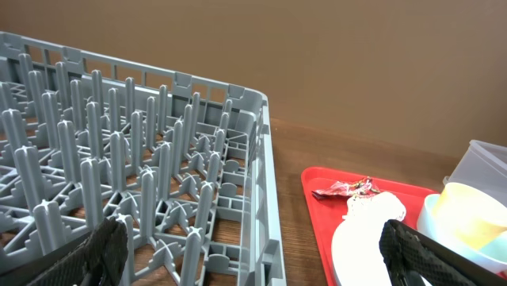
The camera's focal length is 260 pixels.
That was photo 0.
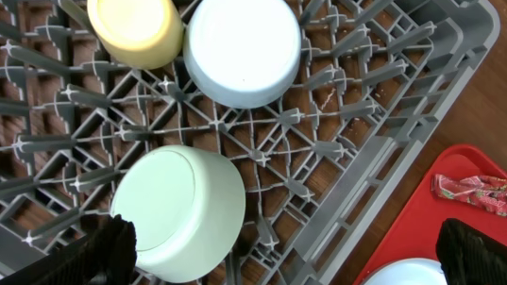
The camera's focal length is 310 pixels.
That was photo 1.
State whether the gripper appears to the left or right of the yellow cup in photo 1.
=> Right
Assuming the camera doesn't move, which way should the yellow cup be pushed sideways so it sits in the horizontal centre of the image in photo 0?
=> Left
